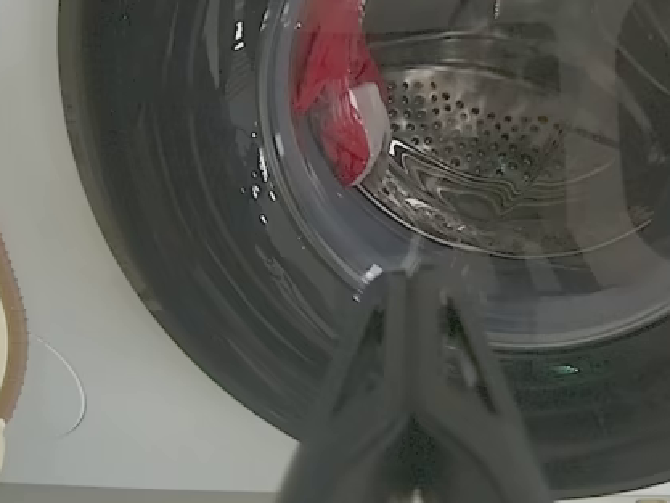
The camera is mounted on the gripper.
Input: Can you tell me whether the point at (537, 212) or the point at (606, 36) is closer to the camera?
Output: The point at (606, 36).
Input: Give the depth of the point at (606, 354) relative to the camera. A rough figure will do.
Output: 453 mm.
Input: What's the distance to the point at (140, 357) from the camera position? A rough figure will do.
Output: 541 mm.
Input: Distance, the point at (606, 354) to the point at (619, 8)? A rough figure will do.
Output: 196 mm.
